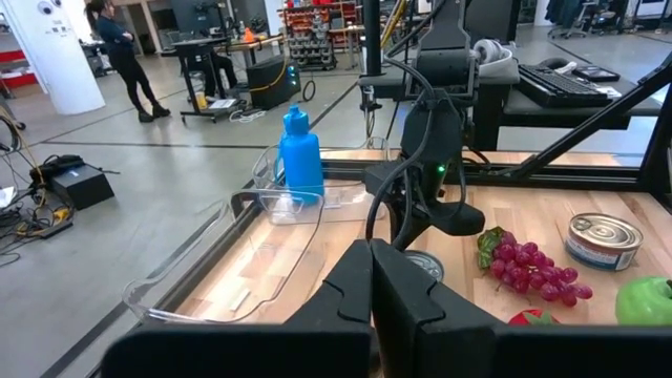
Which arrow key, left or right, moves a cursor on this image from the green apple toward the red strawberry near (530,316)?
left
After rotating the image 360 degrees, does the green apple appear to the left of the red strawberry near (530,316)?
no
